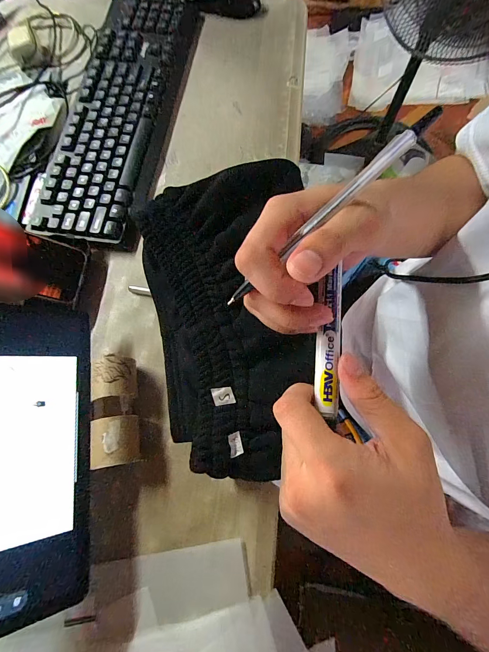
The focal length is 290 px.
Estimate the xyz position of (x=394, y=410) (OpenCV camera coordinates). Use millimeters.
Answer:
(83, 47, 162)

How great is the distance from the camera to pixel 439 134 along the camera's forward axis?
1.382 m

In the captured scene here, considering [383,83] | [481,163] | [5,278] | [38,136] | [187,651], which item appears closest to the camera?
[187,651]

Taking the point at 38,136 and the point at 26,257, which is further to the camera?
the point at 38,136

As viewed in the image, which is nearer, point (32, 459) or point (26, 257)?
point (32, 459)

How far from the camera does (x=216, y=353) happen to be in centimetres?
28.3

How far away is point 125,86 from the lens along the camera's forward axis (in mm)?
424

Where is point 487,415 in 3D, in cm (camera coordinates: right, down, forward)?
(21.4, 7.9, 26.0)

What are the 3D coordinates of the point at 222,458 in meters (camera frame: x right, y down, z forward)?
(-0.018, 0.112, 0.247)

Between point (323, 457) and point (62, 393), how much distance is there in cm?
24.8

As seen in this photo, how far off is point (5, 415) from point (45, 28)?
670 millimetres

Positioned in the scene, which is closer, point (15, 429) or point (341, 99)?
point (15, 429)

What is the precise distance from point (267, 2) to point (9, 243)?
574mm

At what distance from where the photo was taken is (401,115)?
1358 millimetres

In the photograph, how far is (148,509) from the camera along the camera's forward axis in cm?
27.9

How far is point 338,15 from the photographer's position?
1.716 metres

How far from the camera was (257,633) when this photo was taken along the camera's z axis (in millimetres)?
244

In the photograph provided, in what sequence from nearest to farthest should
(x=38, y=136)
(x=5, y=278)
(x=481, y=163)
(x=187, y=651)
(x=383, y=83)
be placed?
1. (x=187, y=651)
2. (x=481, y=163)
3. (x=5, y=278)
4. (x=38, y=136)
5. (x=383, y=83)

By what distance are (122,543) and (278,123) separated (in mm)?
532

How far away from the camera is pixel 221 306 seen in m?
0.293

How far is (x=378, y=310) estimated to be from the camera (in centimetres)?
38.4

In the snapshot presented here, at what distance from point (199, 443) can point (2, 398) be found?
0.171m

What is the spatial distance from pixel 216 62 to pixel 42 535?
63.6cm
